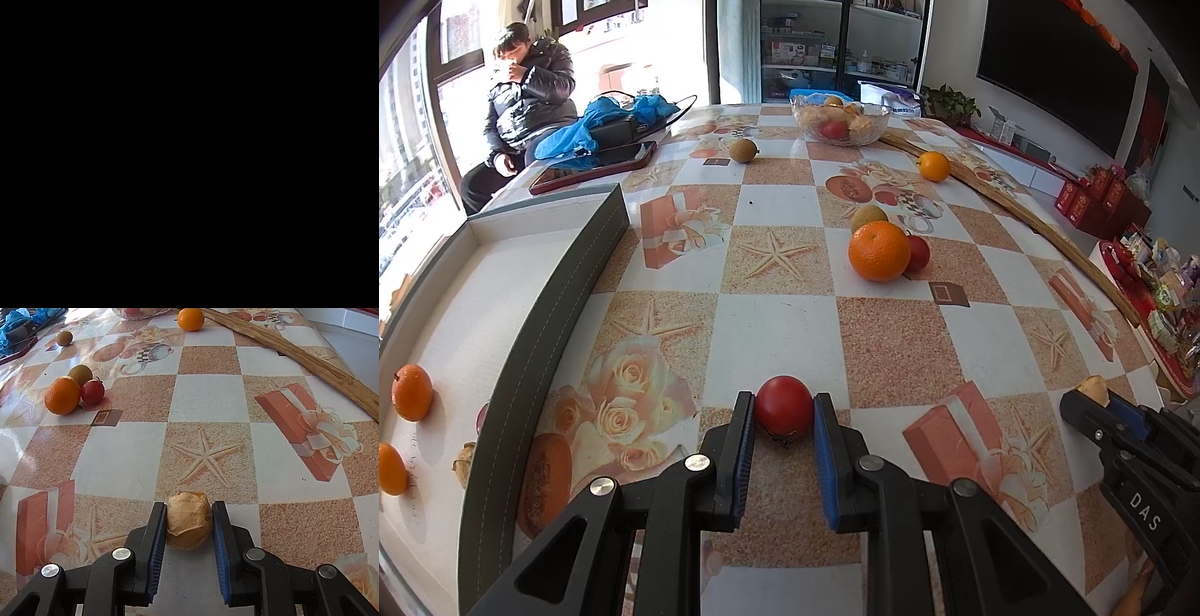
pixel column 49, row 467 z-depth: 6.3in.
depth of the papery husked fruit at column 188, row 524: 3.9in.
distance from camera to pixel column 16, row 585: 4.1in.
